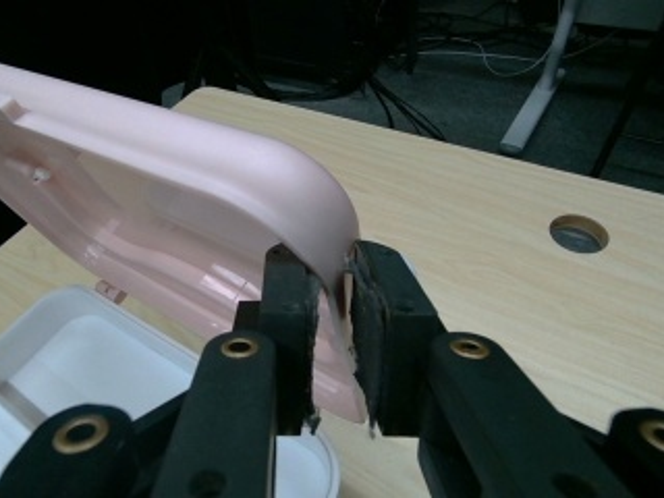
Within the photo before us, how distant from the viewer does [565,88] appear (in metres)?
1.676

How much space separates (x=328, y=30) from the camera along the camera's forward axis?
1.593m

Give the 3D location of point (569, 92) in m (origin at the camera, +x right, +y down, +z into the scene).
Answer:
(0.826, -0.549, 1.657)

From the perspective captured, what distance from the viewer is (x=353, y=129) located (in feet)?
1.893

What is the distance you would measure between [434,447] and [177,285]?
0.603ft

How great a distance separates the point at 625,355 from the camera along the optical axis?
36.4cm

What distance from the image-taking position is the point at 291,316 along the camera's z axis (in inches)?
3.03

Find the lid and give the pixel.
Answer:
[121, 187]

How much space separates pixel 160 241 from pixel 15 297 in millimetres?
328

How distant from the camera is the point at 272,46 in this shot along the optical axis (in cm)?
170.8

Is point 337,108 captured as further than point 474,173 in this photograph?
Yes

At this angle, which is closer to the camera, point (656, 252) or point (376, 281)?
point (376, 281)

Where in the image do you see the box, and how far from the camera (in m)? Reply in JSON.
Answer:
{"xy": [59, 395], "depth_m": 0.252}

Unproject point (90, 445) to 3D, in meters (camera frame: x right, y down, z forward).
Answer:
(-0.030, 0.024, 0.052)

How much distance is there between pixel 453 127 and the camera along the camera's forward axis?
1589 mm

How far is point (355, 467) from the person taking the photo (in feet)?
1.050

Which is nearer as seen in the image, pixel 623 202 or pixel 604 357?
pixel 604 357

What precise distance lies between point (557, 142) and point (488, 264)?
1.256 metres

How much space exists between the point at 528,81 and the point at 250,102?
1.425 meters
